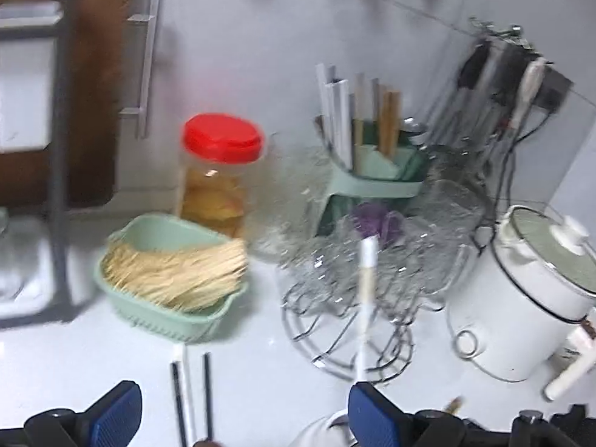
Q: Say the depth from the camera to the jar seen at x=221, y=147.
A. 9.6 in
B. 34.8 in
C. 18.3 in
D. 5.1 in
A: C.
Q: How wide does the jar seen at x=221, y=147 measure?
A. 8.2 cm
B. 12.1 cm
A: A.
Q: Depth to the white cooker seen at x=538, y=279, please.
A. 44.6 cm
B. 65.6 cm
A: A.
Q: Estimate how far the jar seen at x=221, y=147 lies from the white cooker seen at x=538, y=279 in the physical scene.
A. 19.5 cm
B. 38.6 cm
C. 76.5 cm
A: B.
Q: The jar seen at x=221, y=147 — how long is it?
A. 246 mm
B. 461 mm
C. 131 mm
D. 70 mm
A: C.
